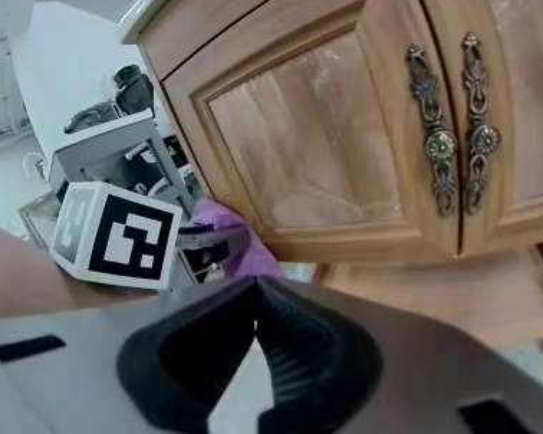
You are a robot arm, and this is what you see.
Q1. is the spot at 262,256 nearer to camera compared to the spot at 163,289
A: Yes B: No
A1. B

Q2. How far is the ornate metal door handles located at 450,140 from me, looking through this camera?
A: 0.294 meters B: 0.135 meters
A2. B

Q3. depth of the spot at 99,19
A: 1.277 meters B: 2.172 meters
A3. B

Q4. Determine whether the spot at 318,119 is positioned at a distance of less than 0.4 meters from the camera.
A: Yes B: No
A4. A

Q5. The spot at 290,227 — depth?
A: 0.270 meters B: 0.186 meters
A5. A

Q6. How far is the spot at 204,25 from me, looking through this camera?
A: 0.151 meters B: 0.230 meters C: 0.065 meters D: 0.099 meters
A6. A

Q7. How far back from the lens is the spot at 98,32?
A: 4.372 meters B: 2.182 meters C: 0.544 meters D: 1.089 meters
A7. B

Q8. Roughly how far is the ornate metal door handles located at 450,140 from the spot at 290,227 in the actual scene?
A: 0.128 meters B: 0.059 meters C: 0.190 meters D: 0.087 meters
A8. C

